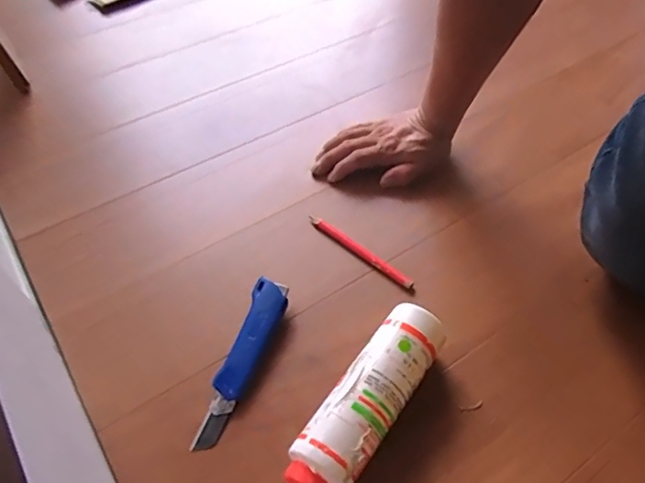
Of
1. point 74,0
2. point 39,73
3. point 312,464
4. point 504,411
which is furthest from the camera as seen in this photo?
point 74,0

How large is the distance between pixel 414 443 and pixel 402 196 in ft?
0.979

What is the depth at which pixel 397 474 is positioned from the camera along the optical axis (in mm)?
452

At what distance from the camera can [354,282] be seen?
58.4 cm

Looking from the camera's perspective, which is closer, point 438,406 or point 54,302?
point 438,406

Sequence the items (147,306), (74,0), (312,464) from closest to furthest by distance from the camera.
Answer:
(312,464) < (147,306) < (74,0)

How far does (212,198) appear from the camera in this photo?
0.691m

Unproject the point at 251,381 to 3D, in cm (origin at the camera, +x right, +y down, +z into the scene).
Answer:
(-6.4, 13.0, 50.9)

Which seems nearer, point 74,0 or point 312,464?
point 312,464

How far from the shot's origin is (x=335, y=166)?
68.5 cm

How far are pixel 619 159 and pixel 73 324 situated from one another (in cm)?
56.0

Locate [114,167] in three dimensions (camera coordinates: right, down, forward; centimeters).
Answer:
(-26.5, -9.5, 72.6)

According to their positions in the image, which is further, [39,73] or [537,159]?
[39,73]

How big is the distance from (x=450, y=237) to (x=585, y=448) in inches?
10.27

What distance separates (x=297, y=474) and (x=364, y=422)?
0.064 m

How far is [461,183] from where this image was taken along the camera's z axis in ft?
2.211

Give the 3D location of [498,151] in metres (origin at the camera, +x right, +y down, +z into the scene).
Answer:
(0.235, -0.119, 0.715)

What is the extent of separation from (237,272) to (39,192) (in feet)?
0.972

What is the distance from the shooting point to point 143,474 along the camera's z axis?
473 mm

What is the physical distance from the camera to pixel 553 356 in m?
0.510

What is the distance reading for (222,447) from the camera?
477 millimetres

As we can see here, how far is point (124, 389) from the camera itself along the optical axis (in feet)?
1.710

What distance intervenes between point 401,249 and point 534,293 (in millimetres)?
150
